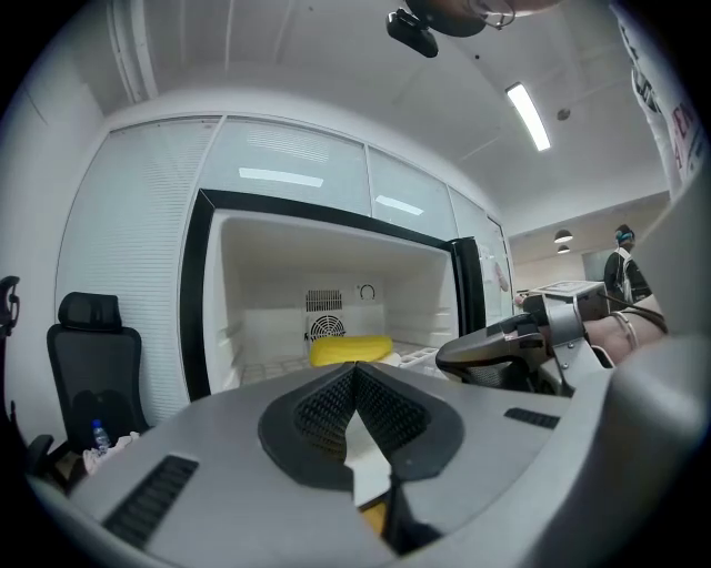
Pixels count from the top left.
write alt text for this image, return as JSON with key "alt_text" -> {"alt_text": "Fisheye wrist-camera view of a gripper facing an open fridge-like compartment in an office, with glass partitions behind"}
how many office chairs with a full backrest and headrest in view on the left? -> just one
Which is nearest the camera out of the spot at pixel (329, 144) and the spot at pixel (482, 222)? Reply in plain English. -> It looks like the spot at pixel (329, 144) is nearer.
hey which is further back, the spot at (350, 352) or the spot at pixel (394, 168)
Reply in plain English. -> Farther: the spot at pixel (394, 168)
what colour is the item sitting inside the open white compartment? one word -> Yellow
